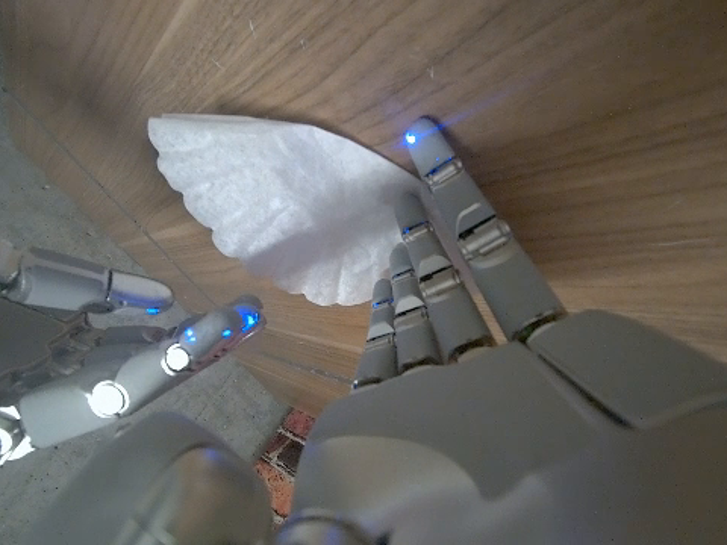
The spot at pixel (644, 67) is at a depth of 9.6 centimeters.
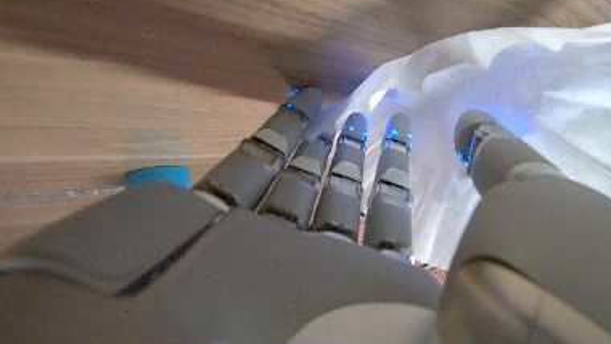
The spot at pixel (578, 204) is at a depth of 5.6 centimeters.
